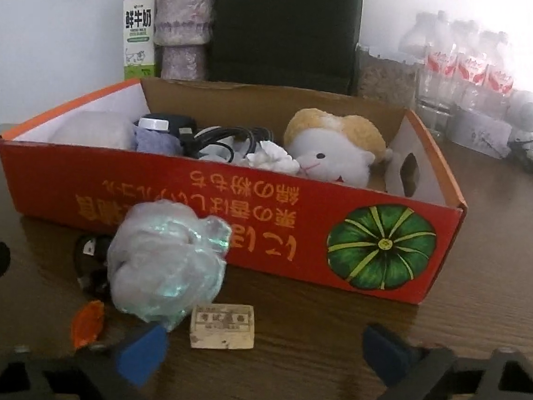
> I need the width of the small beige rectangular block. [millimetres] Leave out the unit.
31
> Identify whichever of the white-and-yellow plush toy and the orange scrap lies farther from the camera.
white-and-yellow plush toy
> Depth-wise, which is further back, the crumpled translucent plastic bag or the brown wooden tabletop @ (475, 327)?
brown wooden tabletop
